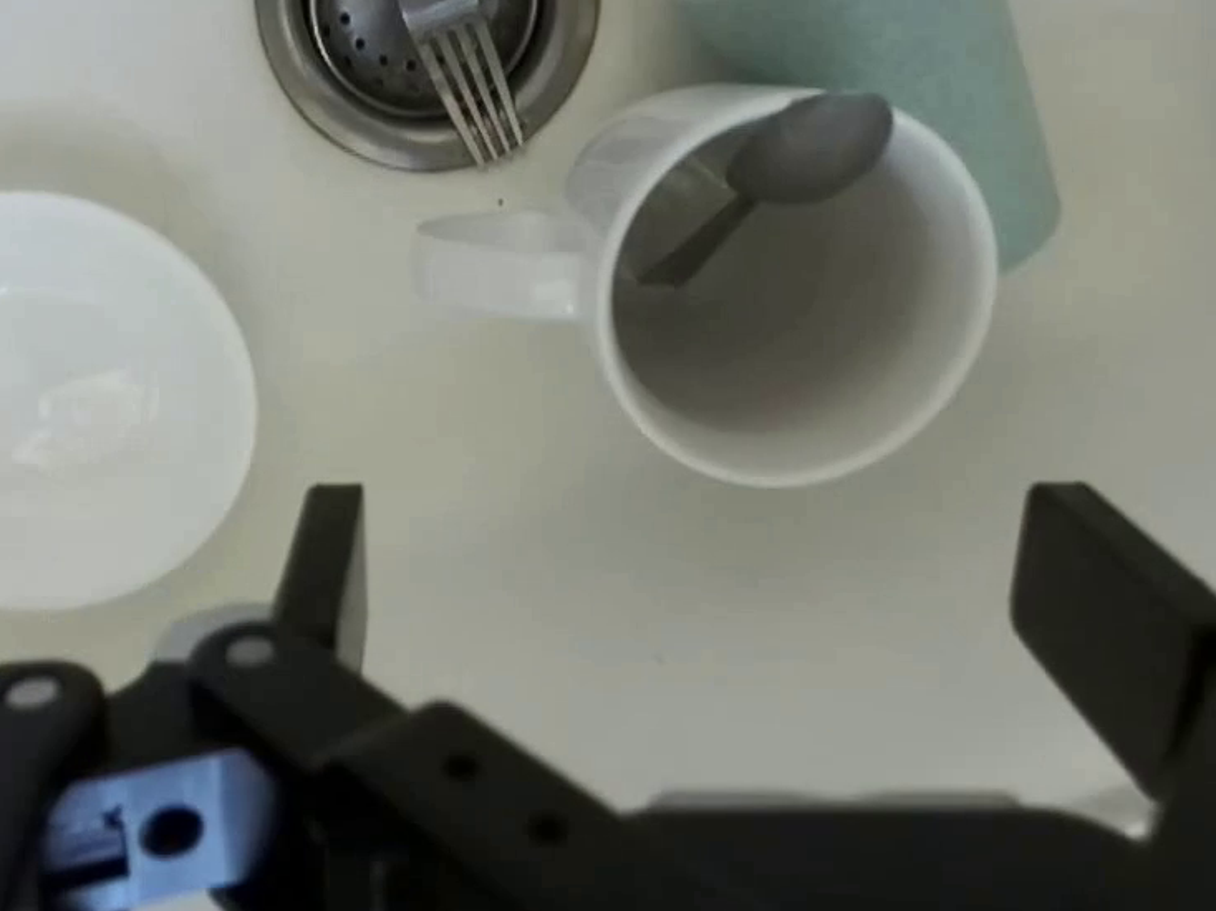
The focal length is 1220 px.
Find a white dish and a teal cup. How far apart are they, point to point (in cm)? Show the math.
White dish: pixel (28, 403), depth ≈ 41.4 cm
Teal cup: pixel (925, 50), depth ≈ 32.5 cm
Difference in the image plane ≈ 28.8 cm
Depth difference = 41.4 − 32.5 = 8.9 cm
Total distance = √(difference in the image plane² + depth difference²) = √(28.8² + 8.9²) = 30.1 cm
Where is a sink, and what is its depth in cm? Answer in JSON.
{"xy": [587, 636], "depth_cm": 47.5}
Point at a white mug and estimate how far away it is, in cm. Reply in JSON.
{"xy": [812, 348], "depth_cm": 36.7}
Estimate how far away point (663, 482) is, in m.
0.469
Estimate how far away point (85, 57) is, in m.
0.405
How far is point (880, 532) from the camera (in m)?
0.486
